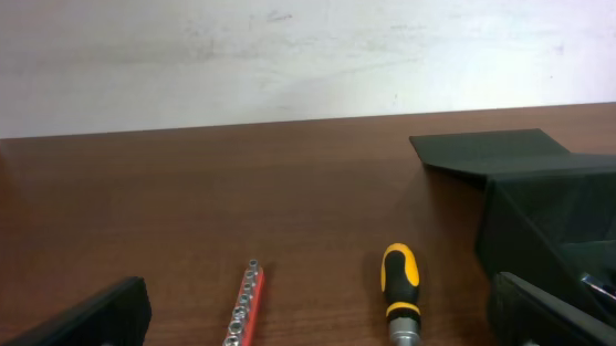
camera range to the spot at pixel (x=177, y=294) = 32 centimeters
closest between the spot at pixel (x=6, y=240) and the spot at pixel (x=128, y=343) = the spot at pixel (x=128, y=343)
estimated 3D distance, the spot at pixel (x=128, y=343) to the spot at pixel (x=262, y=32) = 52 centimeters
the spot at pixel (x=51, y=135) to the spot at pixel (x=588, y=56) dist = 92 centimeters
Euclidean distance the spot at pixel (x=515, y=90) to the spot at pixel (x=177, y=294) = 60 centimeters
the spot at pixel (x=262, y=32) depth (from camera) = 55 centimeters
